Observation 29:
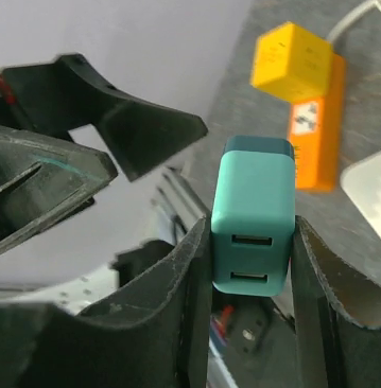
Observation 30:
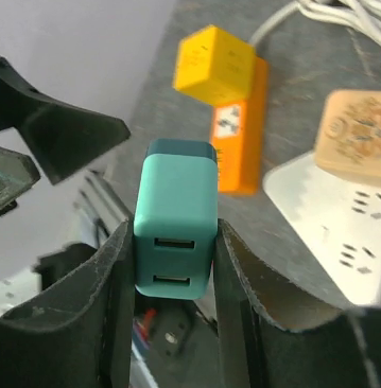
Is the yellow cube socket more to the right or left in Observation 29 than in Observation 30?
right
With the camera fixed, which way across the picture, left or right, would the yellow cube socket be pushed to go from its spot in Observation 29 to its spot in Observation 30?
left
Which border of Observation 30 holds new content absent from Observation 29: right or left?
right
